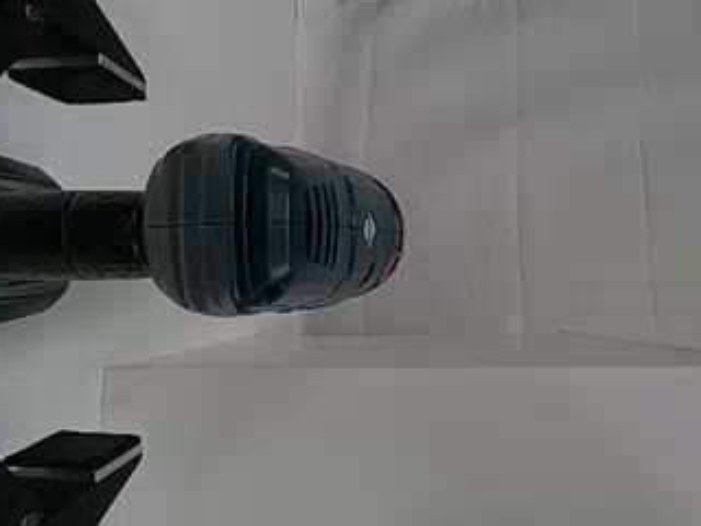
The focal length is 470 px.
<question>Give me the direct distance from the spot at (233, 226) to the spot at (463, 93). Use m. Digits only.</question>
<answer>0.879</answer>
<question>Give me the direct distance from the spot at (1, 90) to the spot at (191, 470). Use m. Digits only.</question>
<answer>0.214</answer>
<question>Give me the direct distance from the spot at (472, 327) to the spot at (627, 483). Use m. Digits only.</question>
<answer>0.595</answer>
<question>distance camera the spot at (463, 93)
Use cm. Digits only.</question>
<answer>88.6</answer>
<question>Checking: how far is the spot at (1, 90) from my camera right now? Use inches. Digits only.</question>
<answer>8.6</answer>
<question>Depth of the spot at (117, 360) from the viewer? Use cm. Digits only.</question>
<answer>30.1</answer>
